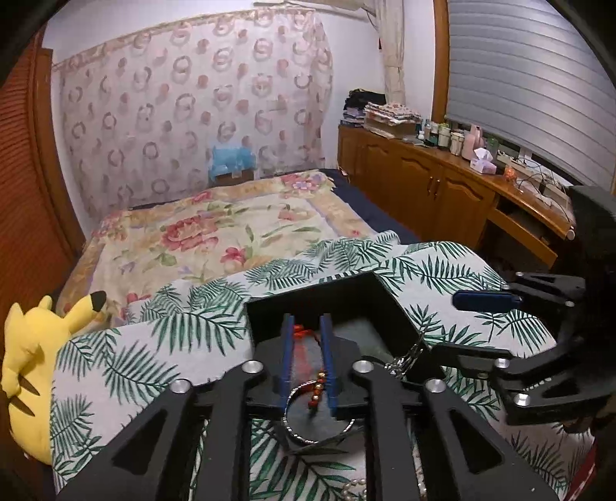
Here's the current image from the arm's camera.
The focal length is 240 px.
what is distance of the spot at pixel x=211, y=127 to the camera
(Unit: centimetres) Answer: 152.8
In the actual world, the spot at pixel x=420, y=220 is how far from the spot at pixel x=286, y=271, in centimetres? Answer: 110.1
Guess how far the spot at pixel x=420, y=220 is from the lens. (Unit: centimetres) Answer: 139.6
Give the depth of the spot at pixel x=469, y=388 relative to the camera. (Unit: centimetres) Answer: 17.7
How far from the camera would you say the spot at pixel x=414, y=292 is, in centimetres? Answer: 28.1
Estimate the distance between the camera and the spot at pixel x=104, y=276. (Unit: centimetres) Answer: 64.1
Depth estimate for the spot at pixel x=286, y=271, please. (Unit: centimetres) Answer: 69.5
